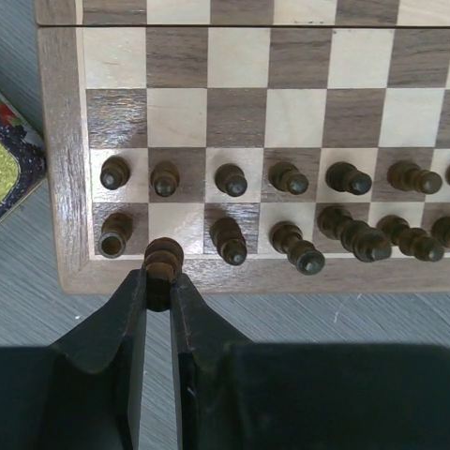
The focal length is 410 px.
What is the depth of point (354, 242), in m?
0.18
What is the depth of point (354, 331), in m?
0.27
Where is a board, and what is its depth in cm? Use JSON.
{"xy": [201, 97], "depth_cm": 20.6}
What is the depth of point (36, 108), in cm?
23.0
